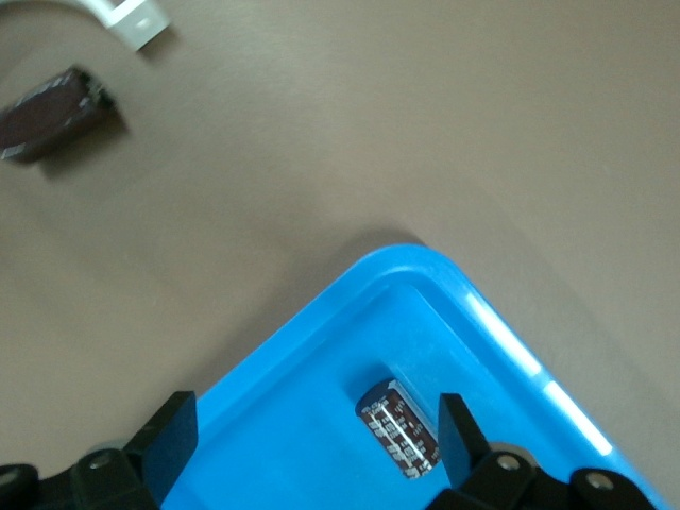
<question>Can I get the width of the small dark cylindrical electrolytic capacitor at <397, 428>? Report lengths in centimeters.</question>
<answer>2.5 cm</answer>
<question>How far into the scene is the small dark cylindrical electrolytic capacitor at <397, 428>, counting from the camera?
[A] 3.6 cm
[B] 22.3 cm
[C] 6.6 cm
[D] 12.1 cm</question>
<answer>B</answer>
